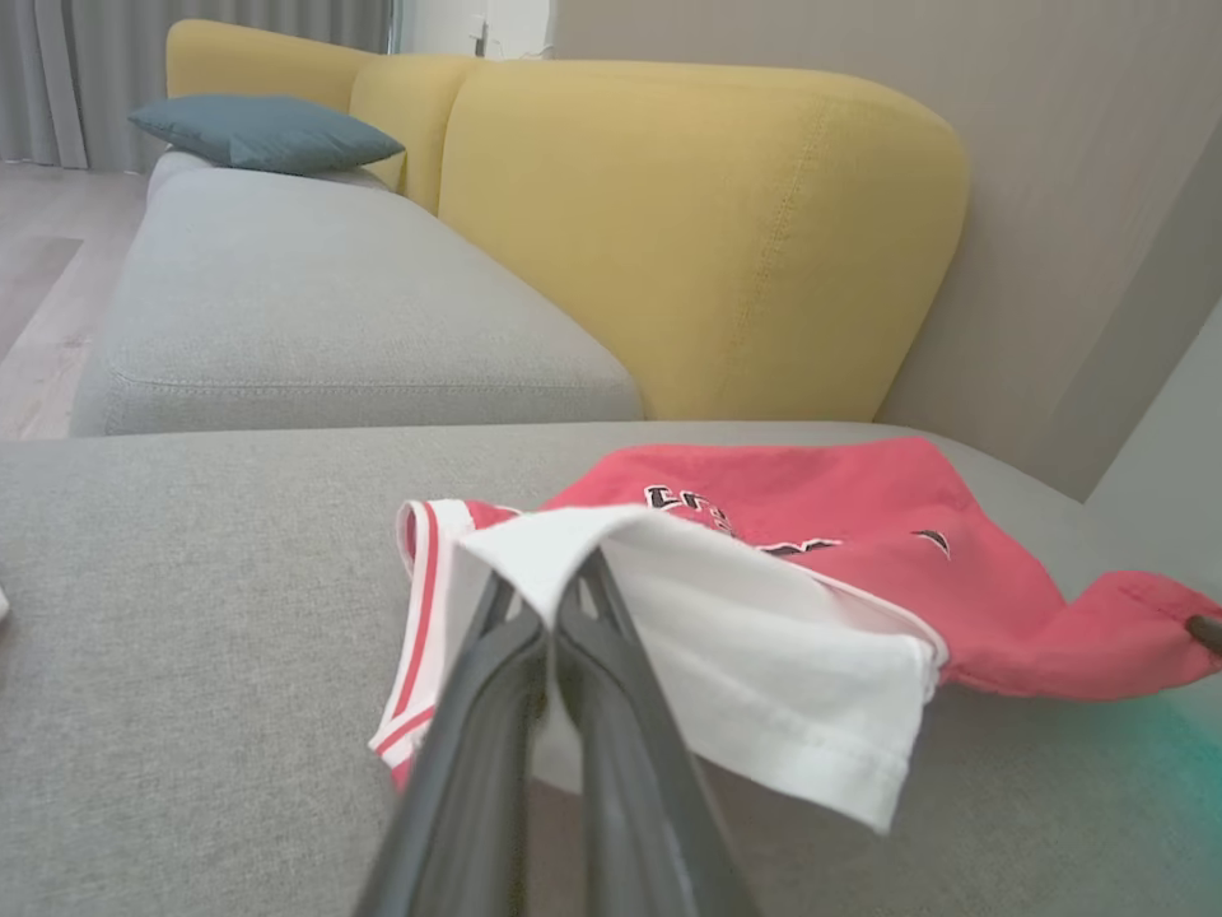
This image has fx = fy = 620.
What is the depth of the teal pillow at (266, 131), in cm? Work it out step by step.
True size ≈ 65.3 cm
Endpoints: (130, 115), (403, 149)
Apparent size = √((403 - 130)² + (149 - 115)²) = 275 px
Distance from the camera = focal length × true size / apparent size = 620 × 65.3 / 275 = 147.2 cm
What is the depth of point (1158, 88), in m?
0.557
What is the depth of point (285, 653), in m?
0.231
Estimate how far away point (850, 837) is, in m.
0.213
